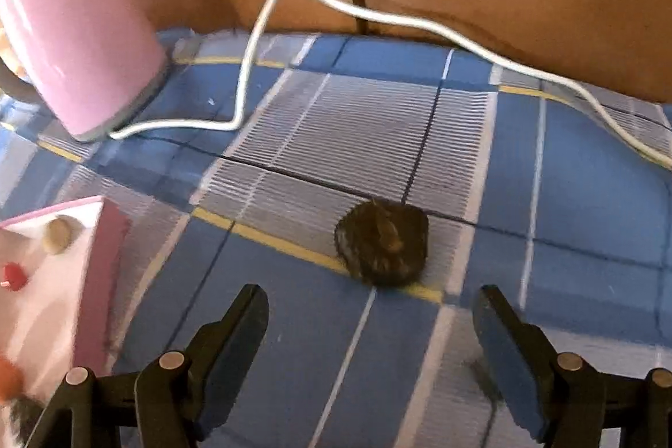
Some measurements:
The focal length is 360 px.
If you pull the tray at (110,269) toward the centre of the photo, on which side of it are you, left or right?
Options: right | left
right
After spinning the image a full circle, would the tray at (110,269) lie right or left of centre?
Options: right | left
left
